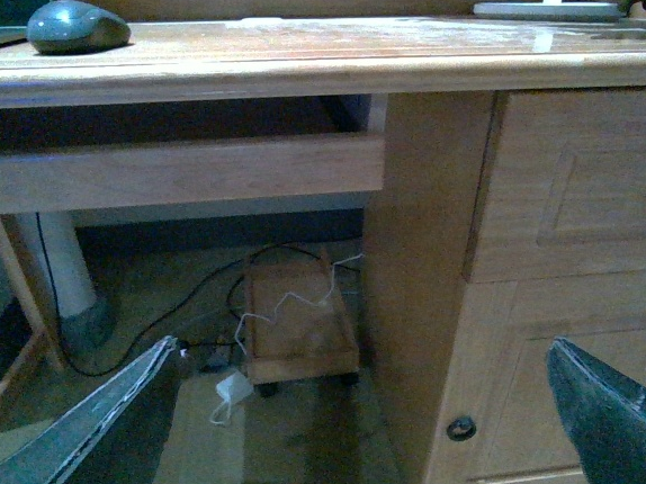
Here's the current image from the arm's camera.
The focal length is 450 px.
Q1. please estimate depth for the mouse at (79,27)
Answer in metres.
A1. 0.382 metres

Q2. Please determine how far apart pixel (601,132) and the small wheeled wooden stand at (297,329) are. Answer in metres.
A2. 0.813 metres

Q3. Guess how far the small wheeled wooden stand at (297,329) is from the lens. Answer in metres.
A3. 1.084 metres

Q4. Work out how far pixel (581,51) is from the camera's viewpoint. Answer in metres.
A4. 0.377 metres

